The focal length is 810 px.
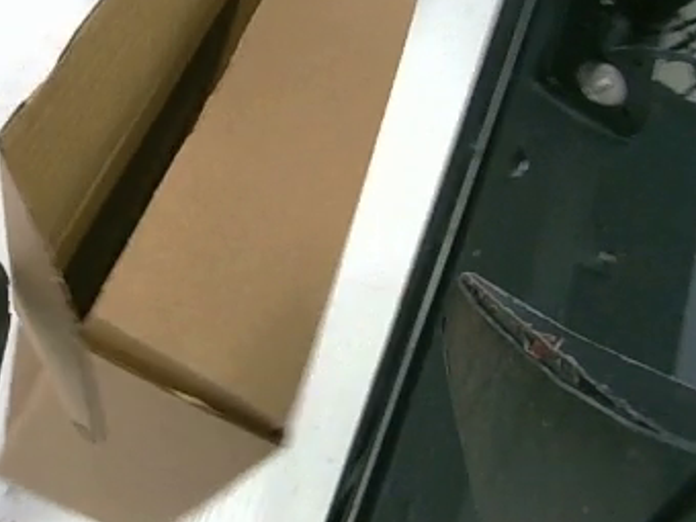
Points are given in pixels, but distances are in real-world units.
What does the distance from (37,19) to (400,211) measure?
0.193 meters

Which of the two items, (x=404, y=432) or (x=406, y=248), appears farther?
(x=406, y=248)

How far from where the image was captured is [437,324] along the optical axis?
39.0cm

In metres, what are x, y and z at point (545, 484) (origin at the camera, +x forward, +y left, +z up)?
(0.103, -0.023, -0.027)

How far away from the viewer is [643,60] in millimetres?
492

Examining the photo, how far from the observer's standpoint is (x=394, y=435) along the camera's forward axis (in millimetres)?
365

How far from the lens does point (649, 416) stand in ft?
0.284

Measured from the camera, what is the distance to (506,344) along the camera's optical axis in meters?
0.116

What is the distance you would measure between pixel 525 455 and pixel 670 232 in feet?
1.299

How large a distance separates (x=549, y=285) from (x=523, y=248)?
2.3cm

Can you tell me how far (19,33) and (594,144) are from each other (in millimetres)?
313

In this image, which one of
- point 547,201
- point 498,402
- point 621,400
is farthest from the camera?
point 547,201

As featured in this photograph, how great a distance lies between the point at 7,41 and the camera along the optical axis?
13.15 inches

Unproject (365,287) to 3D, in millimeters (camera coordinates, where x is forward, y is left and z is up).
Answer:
(379, -7, -12)

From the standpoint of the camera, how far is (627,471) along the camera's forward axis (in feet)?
0.267

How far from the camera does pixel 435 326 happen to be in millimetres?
389

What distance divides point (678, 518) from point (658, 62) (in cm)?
48.3

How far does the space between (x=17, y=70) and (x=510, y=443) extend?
11.57 inches

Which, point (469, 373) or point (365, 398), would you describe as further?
point (365, 398)

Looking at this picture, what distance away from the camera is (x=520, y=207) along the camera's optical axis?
0.431 m

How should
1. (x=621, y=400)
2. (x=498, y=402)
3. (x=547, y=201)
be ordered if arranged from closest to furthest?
(x=621, y=400), (x=498, y=402), (x=547, y=201)

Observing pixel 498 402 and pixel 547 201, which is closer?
pixel 498 402

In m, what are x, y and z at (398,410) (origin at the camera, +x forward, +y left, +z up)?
(0.369, -0.021, -0.066)
